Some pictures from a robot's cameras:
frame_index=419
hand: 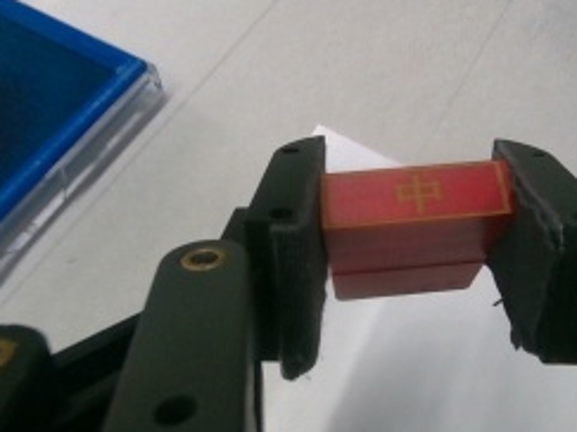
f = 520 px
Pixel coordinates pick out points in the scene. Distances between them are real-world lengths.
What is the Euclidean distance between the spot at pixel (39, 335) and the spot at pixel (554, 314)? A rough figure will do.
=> 76 millimeters
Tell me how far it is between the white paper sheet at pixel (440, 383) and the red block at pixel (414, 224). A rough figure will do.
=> 83 millimeters
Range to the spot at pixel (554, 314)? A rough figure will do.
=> 80 millimeters
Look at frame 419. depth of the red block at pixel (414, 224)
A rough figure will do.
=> 94 millimeters
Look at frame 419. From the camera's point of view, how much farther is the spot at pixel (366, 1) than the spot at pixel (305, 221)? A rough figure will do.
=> 153 millimeters
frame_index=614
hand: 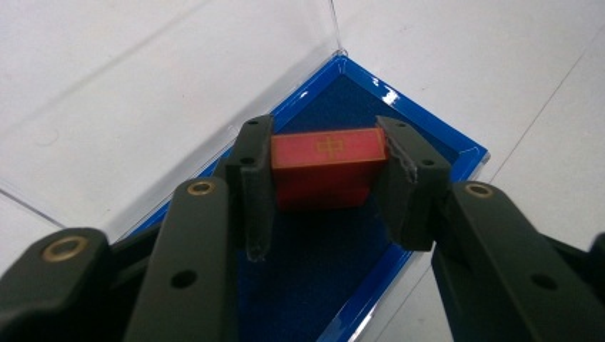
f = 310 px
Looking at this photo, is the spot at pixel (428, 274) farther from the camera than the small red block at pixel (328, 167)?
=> Yes
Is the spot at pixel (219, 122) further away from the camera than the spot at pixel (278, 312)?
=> Yes
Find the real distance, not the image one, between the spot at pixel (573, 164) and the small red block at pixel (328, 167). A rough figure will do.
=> 132 millimeters
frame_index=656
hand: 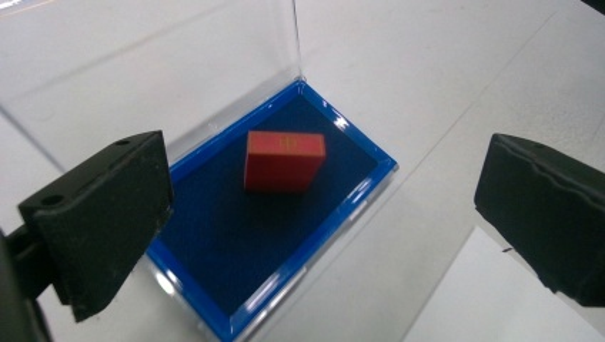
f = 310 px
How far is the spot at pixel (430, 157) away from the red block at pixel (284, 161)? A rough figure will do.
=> 126 millimeters
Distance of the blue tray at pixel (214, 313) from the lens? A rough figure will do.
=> 132 millimeters
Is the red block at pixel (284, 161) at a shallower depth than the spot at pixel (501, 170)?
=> No
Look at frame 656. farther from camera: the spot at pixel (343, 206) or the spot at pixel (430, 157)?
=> The spot at pixel (430, 157)
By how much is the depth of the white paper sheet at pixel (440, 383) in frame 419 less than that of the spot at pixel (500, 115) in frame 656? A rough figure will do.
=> 94 millimeters
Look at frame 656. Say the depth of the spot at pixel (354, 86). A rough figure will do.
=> 230 millimeters
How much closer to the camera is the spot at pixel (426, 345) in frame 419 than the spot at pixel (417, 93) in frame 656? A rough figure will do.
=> 79 millimeters
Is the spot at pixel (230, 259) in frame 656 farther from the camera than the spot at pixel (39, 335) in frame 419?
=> Yes
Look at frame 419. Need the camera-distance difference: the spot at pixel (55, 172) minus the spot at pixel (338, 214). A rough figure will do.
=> 90 millimeters
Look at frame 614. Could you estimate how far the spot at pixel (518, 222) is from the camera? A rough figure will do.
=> 66 millimeters
